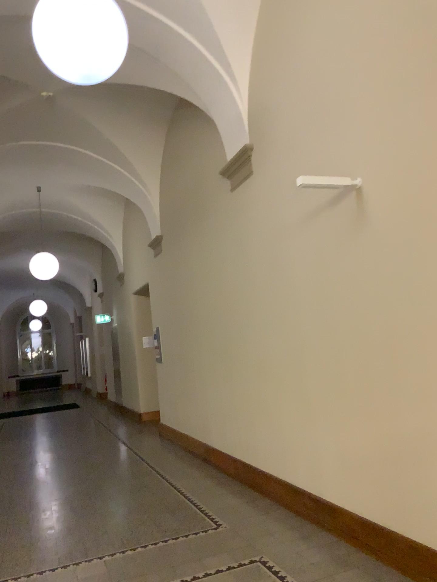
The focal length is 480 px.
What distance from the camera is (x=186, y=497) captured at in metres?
4.59

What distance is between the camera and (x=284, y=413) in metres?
4.18

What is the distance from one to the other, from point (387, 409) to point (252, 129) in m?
2.77

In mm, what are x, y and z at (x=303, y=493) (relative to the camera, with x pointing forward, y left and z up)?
(3939, -695, -1703)

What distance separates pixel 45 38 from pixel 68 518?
3.89 meters

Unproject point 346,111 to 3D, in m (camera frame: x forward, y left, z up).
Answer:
(3.18, -0.84, 1.14)

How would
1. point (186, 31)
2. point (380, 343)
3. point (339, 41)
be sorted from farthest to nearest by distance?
point (186, 31)
point (339, 41)
point (380, 343)

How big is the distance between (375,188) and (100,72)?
5.64 feet

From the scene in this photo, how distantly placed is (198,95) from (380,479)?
3844 millimetres

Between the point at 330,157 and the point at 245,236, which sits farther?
the point at 245,236

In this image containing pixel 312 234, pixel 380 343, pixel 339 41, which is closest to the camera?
pixel 380 343

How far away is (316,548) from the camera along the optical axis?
129 inches

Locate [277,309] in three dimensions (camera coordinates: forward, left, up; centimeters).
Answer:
(420, -52, -21)

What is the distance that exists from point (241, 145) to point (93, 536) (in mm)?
3694

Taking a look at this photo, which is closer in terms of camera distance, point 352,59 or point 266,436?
point 352,59

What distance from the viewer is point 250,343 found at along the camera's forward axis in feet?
15.5

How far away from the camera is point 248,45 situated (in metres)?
4.30

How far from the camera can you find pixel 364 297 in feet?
10.2

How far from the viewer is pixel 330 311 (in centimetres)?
348

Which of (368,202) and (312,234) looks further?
(312,234)

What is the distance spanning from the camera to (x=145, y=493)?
485 centimetres

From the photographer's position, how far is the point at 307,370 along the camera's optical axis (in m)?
3.81

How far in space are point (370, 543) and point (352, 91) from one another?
291cm
